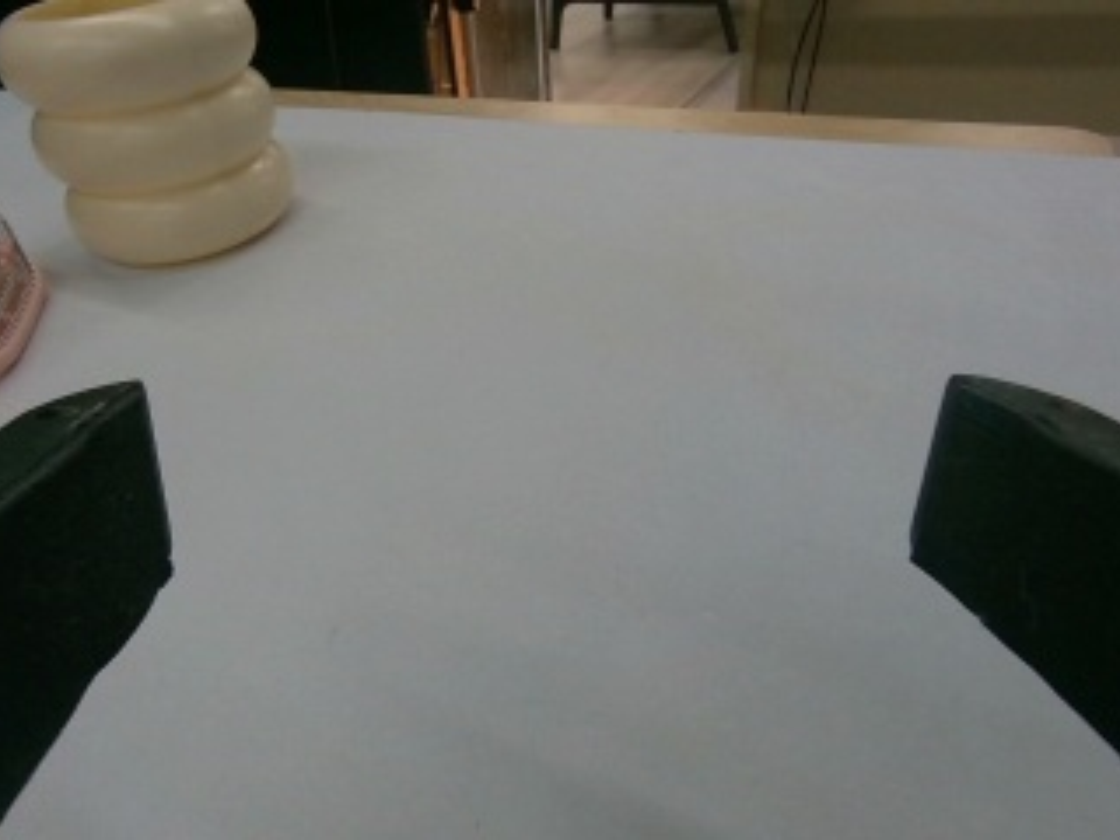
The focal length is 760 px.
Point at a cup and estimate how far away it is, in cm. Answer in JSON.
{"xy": [152, 124], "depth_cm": 29.8}
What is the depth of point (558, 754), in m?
0.14
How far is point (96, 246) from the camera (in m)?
0.34
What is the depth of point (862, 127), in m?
0.43
